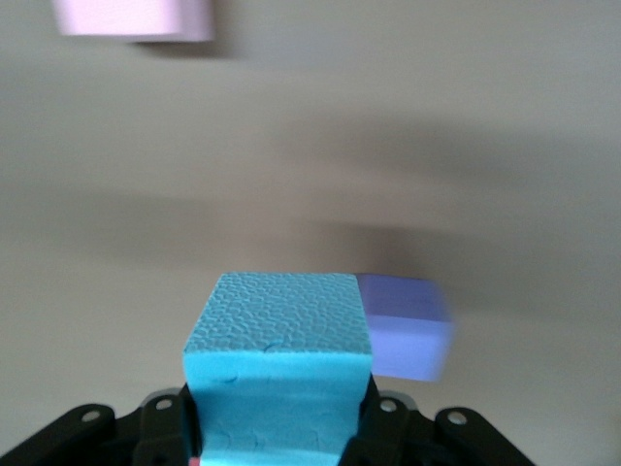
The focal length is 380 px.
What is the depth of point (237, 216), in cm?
31.4
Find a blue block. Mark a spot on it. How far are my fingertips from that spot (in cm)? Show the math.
Where the fingertips would meet: at (288, 371), depth ≈ 16.4 cm
Blue block: at (277, 353), depth ≈ 11.4 cm
Ahead = object depth − fingertip depth = 11.4 − 16.4 = -5.0 cm
Right of the fingertips ≈ 0.0 cm
Down from the fingertips ≈ -2.3 cm
Straight-line distance = √(ahead² + right² + down²) = √((-5.0)² + 0.0² + (-2.3)²) = 5.5 cm
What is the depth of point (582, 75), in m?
0.253
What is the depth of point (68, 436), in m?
0.099
